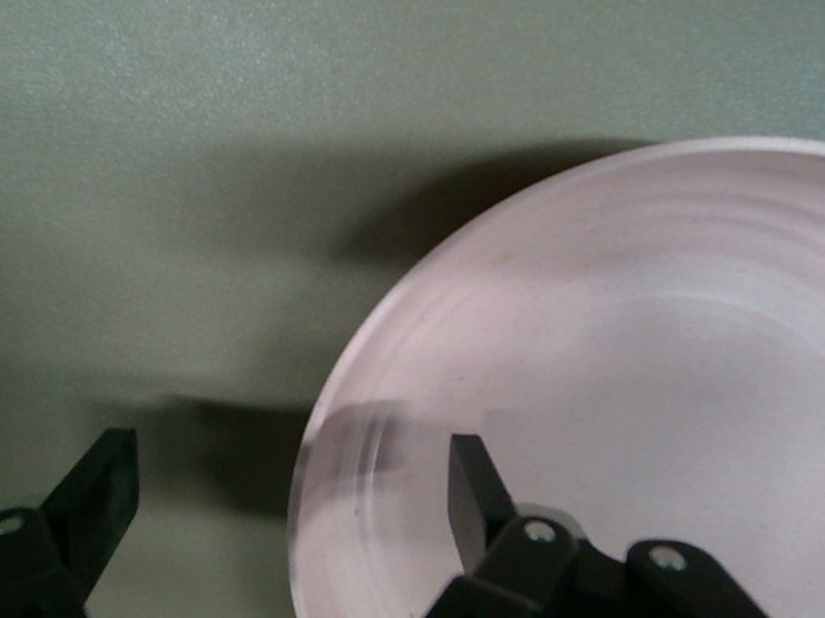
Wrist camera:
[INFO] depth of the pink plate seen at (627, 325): 161 mm
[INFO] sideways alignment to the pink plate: 87 mm to the right
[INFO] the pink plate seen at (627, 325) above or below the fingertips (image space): above
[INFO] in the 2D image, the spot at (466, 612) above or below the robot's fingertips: below
